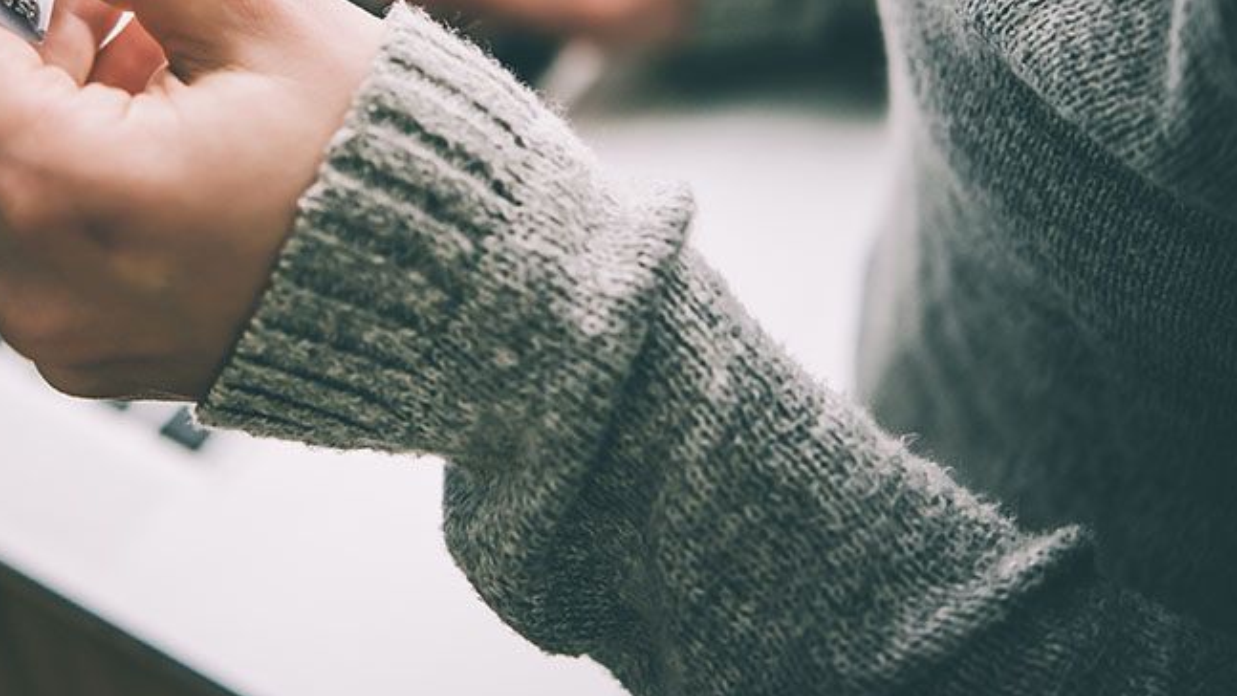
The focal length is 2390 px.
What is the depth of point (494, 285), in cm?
57.6
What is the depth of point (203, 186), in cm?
56.7
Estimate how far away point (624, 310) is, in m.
0.574
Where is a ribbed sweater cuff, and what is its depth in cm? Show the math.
Location: (434, 257)
Edges: (274, 433), (561, 119)
Span in pixels = √((561 − 274)² + (433 − 119)²) = 425 px
True span ≈ 10.3 cm
Depth = focal length × true span ÷ span in pixels = 2390 × 10.3 ÷ 425 = 57.9 cm
